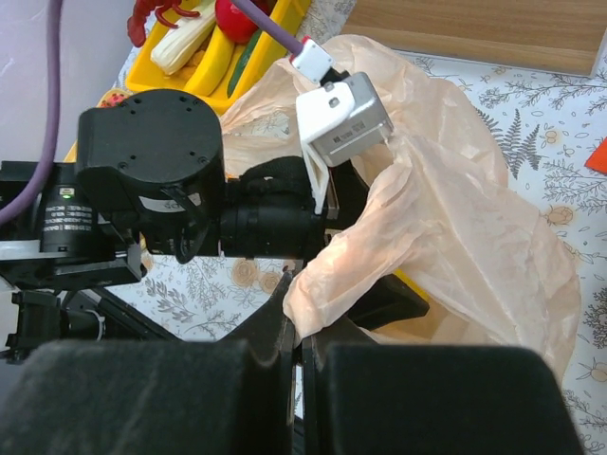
Operator: Quick sanity check: the spot at pixel (76, 192) more than 50 cm out from the camera? Answer yes or no.
Robot: no
Operator: What depth would a depth sensor at the camera report for the spot at pixel (366, 407)? Roughly is fine.
Robot: 3 cm
Operator: Where along the depth axis is the spot at pixel (19, 419), counting from the camera? Roughly is fine.
Robot: 3 cm
Operator: distance from the spot at pixel (29, 85) to the spot at pixel (19, 419)? Roughly is fine.
Robot: 81 cm
